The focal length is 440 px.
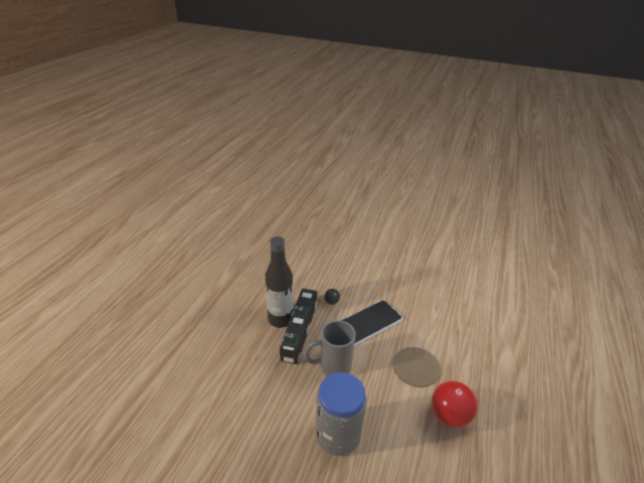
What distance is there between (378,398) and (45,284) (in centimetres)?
86.5

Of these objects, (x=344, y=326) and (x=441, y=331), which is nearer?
(x=344, y=326)

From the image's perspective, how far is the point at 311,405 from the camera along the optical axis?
0.855m

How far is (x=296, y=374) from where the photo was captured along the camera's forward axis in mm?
909

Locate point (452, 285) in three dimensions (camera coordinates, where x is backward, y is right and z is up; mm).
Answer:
(-1137, 340, -114)

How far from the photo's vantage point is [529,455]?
789mm

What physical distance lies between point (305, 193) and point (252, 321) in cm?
58.2

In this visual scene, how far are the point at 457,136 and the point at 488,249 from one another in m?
0.783

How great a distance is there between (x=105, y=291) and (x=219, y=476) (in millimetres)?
570

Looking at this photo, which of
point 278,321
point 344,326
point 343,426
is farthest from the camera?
point 278,321

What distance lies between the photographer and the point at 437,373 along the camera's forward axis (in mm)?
916

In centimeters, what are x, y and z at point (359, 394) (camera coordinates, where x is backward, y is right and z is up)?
(-72.0, 6.2, -25.3)

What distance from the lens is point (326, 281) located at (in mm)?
1136

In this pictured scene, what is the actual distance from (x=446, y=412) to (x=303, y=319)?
0.347 meters

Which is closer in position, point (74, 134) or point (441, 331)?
point (441, 331)

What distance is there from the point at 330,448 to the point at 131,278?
26.66 inches

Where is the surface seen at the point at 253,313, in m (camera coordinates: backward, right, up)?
(-1.040, -0.164, -0.172)

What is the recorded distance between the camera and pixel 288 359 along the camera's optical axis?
3.030 ft

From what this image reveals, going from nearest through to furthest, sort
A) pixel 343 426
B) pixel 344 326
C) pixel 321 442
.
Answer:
pixel 343 426, pixel 321 442, pixel 344 326

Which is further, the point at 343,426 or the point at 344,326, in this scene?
the point at 344,326

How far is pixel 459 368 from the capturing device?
0.932 meters

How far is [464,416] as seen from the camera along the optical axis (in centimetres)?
78.2

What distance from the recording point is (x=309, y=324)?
100.1 cm
